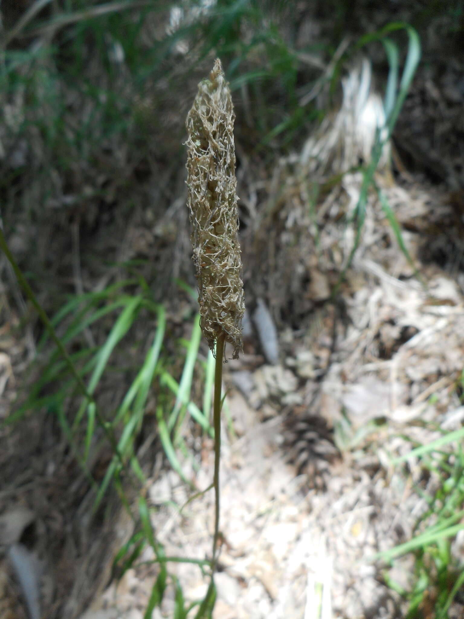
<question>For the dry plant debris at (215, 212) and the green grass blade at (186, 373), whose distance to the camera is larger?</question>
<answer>the green grass blade</answer>
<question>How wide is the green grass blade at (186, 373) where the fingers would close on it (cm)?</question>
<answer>0.5 cm</answer>
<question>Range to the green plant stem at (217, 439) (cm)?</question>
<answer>15.2 cm</answer>
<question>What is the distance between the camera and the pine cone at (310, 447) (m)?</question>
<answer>0.245 m</answer>
